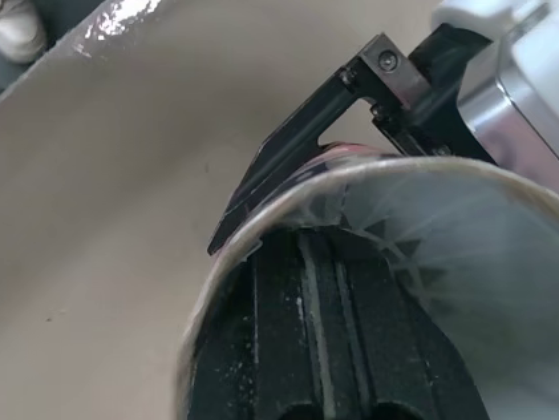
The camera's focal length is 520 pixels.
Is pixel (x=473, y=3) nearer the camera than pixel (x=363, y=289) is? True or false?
False
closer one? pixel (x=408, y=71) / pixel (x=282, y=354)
pixel (x=282, y=354)
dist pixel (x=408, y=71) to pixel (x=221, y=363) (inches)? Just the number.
3.6
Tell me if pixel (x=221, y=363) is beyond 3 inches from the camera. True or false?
False
